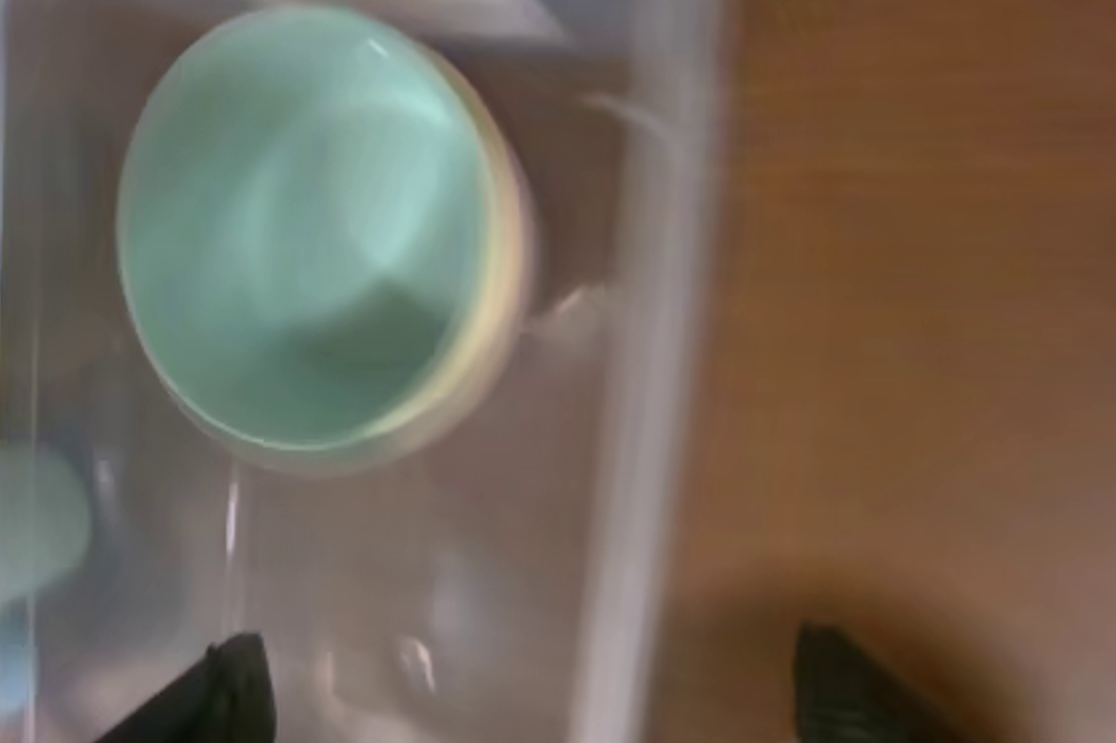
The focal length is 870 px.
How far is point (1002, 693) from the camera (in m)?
0.23
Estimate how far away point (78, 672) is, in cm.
37.5
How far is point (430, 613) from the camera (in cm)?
30.4
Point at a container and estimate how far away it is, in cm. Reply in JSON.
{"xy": [440, 576], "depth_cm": 30.1}
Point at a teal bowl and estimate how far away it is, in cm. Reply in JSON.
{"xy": [320, 195], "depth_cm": 28.5}
